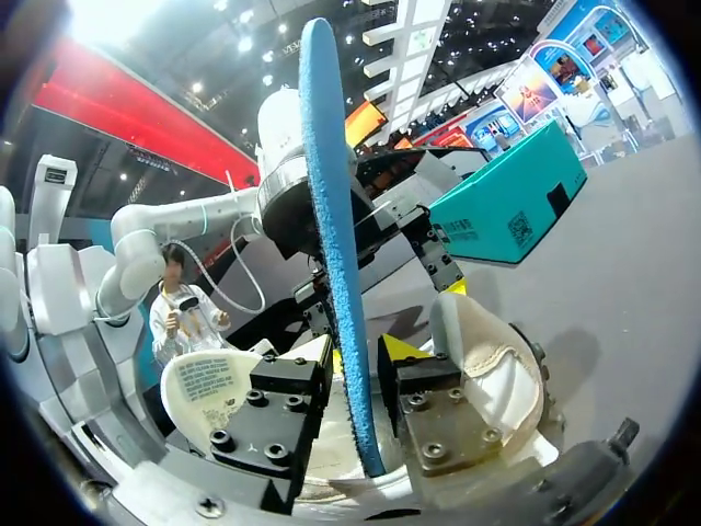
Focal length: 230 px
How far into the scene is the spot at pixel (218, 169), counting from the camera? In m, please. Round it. about 5.0 m
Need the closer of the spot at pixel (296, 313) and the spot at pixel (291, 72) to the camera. the spot at pixel (296, 313)
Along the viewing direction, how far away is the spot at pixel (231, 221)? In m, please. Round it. about 0.6 m
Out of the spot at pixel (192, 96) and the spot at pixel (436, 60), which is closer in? the spot at pixel (192, 96)
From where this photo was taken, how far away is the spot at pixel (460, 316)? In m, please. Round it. about 0.1 m
